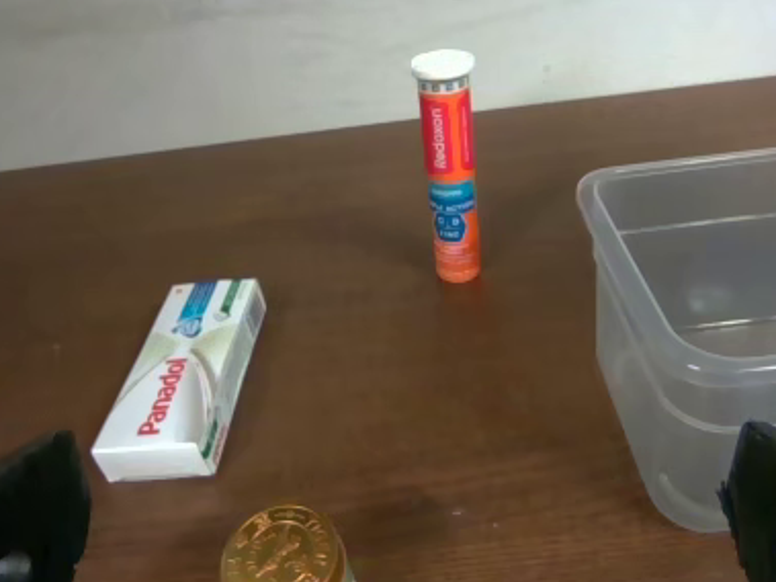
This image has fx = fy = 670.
Input: Is the gripper to the right of the box at (x=162, y=433)?
Output: yep
Input: Across the image, toward the white cap at (x=441, y=64), which way does the box at (x=162, y=433) need to go? Left or right?
Output: right
Input: moving the gripper 8.8 inches forward: do the fingertips end up short of the box at (x=162, y=433)?
Output: nope
Input: Is the white cap at (x=441, y=64) down or up from the box at (x=162, y=433) as it appears in the image?
Output: up
Input: Would going 20 inches forward leave the gripper's fingertips short of the white cap at (x=441, y=64)?
Output: nope
